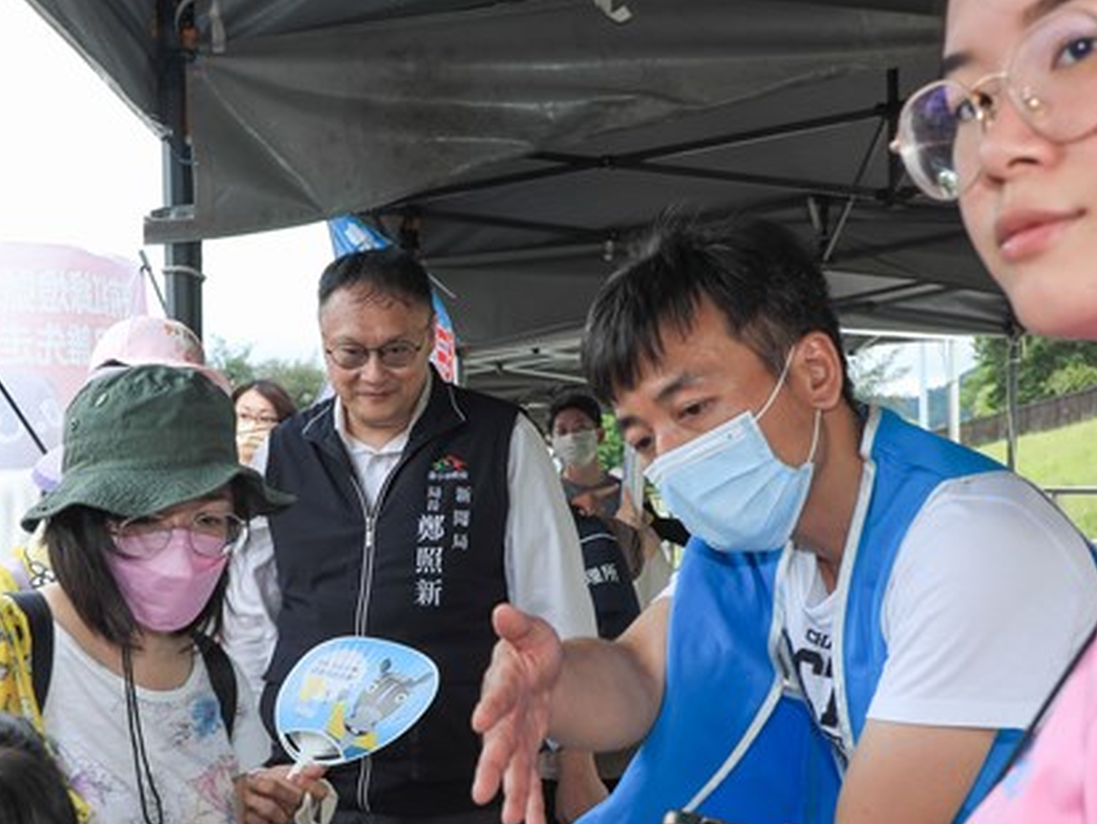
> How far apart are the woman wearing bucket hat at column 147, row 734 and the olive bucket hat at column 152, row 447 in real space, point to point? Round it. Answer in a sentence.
That's roughly 0.3 meters.
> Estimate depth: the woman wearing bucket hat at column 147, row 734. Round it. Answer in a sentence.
Its depth is about 1.8 meters.
